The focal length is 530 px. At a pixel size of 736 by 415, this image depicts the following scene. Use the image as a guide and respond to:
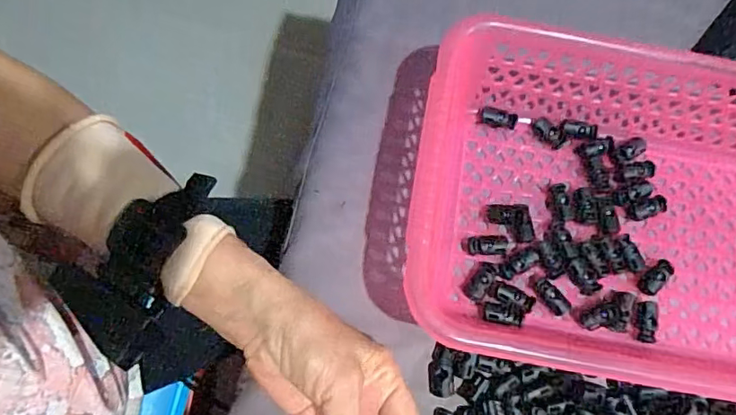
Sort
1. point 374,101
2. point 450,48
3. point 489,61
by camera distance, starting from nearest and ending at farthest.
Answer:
1. point 450,48
2. point 489,61
3. point 374,101

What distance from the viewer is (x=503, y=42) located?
35.9 centimetres

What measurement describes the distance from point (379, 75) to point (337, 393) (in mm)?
250

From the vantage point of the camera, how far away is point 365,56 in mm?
431

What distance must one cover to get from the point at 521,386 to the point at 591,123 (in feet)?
0.672

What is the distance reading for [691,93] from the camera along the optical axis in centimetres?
37.1

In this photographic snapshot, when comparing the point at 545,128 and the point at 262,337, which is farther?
the point at 545,128

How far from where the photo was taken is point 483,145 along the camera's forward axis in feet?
1.322

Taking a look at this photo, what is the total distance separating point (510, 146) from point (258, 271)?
0.215 metres

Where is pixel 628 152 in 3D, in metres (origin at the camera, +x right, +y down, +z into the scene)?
(0.196, -0.041, 0.400)

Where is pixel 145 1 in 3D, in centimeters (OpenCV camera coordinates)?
(-46.5, -43.1, 111.5)

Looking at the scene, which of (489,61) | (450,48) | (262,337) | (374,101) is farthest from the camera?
(374,101)

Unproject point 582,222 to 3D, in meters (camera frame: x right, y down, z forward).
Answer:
(0.154, 0.011, 0.385)

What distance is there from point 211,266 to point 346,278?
0.098m

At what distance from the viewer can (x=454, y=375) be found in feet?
1.125

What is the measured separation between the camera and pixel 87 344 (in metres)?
0.344

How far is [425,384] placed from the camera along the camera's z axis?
0.347 meters

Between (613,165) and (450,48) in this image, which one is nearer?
(450,48)

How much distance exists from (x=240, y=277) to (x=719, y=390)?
0.264 metres

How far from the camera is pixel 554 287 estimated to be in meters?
0.362

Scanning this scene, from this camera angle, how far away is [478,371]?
0.342 meters

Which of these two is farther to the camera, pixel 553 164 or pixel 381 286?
pixel 553 164

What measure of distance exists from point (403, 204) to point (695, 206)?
0.718ft
